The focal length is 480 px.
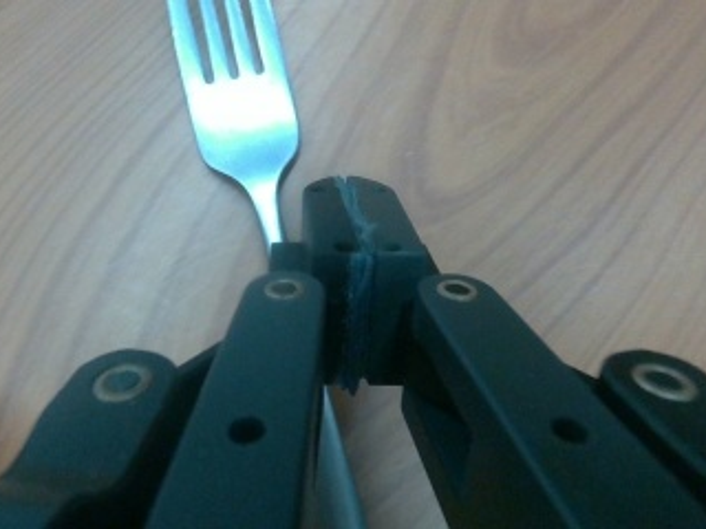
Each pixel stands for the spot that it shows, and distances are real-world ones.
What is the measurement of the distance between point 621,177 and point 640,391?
0.079 meters

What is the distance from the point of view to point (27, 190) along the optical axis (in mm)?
100

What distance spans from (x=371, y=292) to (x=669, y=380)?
0.142ft

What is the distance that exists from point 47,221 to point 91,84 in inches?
1.29

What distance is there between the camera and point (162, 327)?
10.3cm

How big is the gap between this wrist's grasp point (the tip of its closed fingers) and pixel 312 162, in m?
0.020

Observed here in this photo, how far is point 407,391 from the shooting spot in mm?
88

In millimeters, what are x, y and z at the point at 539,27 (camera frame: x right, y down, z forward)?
(47, -60, 125)

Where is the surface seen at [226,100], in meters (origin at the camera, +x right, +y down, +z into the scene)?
(-0.029, -0.038, 0.108)

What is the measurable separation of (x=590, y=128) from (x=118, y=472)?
0.127 metres

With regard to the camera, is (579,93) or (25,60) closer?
(25,60)

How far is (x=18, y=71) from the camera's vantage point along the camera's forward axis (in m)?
0.101

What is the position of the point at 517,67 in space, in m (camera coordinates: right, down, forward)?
(0.041, -0.049, 0.123)

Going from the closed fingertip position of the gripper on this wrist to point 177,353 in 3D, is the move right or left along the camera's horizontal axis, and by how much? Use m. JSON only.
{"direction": "left", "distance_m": 0.034}

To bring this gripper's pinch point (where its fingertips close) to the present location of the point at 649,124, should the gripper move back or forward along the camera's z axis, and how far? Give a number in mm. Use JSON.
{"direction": "forward", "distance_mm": 21}

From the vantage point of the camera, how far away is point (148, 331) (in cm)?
10.3

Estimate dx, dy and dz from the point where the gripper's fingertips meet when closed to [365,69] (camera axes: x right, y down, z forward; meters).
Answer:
(0.008, -0.042, 0.008)

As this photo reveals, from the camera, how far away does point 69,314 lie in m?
0.100

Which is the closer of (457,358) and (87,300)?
(457,358)

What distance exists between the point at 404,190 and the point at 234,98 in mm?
45

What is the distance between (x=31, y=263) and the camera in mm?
99

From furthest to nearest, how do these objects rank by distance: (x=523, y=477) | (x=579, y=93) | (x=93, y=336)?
(x=579, y=93) → (x=93, y=336) → (x=523, y=477)

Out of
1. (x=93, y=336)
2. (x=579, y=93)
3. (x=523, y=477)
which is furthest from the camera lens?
(x=579, y=93)

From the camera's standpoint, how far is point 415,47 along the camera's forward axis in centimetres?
11.8

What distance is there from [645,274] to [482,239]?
4.3 cm

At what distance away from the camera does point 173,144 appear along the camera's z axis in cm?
10.6

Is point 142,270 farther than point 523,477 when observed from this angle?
Yes
